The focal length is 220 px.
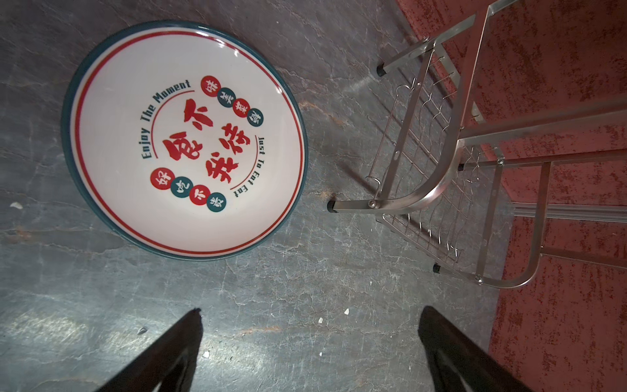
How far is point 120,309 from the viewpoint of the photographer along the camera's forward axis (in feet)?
0.61

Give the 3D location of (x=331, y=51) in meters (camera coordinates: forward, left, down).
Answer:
(0.308, -0.028, -0.187)

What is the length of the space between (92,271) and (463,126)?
1.097 ft

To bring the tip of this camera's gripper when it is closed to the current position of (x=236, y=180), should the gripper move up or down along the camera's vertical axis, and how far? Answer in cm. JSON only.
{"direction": "up", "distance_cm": 6.4}

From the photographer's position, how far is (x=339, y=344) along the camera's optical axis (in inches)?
12.65

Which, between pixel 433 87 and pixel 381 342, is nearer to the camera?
pixel 381 342

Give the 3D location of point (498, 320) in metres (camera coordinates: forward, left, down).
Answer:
(0.701, -0.596, 0.377)

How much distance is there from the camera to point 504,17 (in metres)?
0.36

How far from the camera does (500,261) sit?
678 mm

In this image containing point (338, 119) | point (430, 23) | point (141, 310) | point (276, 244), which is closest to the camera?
point (141, 310)

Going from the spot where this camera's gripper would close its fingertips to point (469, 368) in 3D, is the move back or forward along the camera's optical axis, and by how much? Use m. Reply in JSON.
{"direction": "back", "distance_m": 0.029}

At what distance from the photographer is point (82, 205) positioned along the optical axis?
172mm

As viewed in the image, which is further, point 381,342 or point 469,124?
point 381,342

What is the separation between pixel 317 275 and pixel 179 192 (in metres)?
0.19

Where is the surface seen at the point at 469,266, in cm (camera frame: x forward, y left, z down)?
(55.7, -40.0, 17.1)

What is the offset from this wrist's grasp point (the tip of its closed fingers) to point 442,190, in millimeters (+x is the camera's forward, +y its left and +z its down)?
(98, -115, -54)

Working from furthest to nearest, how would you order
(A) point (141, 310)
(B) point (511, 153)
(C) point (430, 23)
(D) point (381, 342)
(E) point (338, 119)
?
(B) point (511, 153), (C) point (430, 23), (D) point (381, 342), (E) point (338, 119), (A) point (141, 310)

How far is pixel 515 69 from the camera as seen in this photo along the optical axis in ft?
1.38

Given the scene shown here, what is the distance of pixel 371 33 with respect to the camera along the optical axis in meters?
0.35

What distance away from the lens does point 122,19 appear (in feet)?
0.60

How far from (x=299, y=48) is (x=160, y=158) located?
0.672ft

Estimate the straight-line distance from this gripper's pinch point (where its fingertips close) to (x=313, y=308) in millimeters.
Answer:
221

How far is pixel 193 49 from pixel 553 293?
1.00 metres

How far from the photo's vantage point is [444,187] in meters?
0.19

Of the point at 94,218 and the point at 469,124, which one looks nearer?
the point at 94,218

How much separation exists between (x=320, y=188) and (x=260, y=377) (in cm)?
22.3

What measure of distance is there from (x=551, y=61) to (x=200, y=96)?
22.57 inches
